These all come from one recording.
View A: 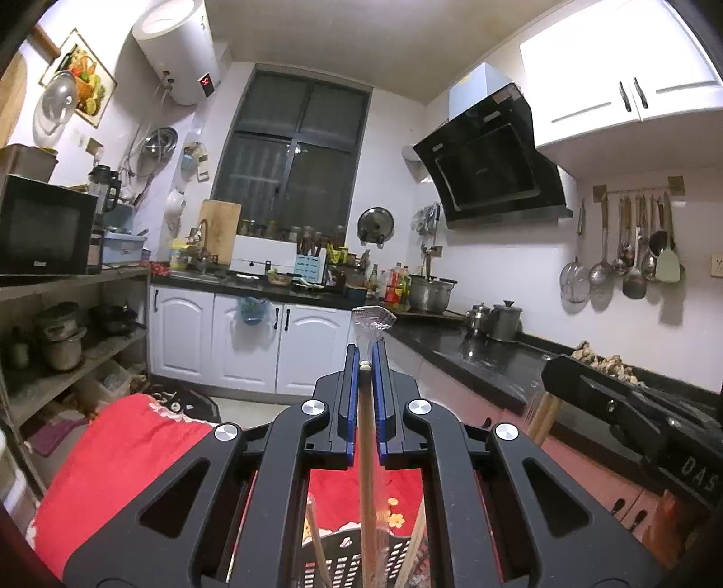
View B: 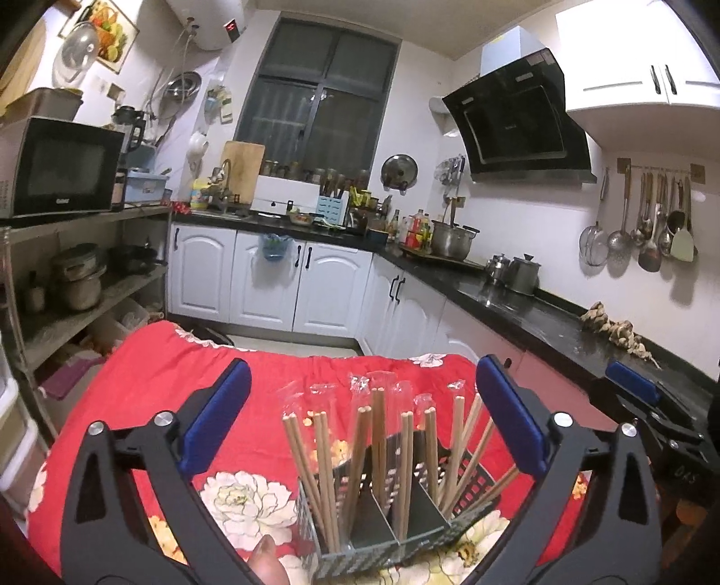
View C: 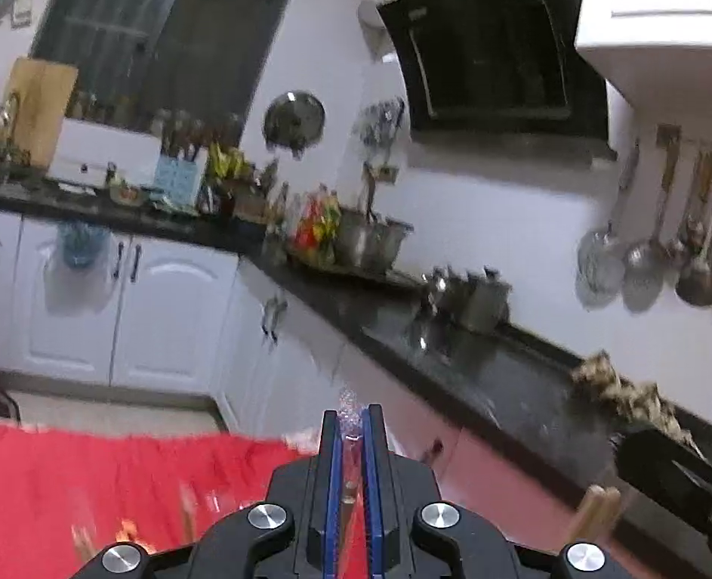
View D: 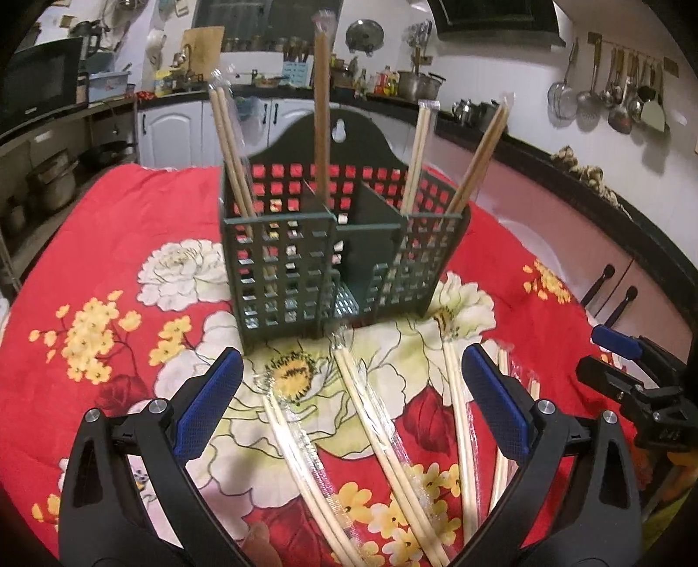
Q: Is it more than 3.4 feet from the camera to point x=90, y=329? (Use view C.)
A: yes
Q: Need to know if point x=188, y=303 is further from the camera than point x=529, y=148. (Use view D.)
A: no
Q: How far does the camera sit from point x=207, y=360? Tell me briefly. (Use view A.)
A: It's about 4.7 feet away.
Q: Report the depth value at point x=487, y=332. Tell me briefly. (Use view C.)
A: Close to 4.2 feet.
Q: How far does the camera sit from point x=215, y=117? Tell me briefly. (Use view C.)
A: Point x=215, y=117 sits about 6.8 feet away.
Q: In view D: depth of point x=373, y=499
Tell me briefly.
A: It's about 0.4 feet away.
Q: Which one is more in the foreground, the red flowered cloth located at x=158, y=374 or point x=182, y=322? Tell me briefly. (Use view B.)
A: Should be the red flowered cloth located at x=158, y=374.
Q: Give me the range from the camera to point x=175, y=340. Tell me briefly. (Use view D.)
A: 0.6 feet, roughly.
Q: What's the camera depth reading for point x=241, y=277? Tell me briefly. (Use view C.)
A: I'd estimate 5.4 feet.
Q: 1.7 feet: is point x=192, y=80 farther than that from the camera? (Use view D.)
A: yes
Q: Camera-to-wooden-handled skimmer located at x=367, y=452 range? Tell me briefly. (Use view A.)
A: The depth is 0.4 feet.
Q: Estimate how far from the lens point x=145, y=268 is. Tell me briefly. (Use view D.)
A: Looks like 0.7 feet.
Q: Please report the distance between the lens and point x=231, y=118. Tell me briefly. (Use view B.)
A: About 5.5 feet from the camera.
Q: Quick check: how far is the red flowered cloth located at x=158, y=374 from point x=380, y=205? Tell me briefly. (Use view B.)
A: About 6.4 feet.
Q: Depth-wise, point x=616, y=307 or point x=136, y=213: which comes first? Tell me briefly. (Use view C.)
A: point x=616, y=307
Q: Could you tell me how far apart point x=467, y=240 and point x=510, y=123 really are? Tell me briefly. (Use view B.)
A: It comes to 2.2 feet.
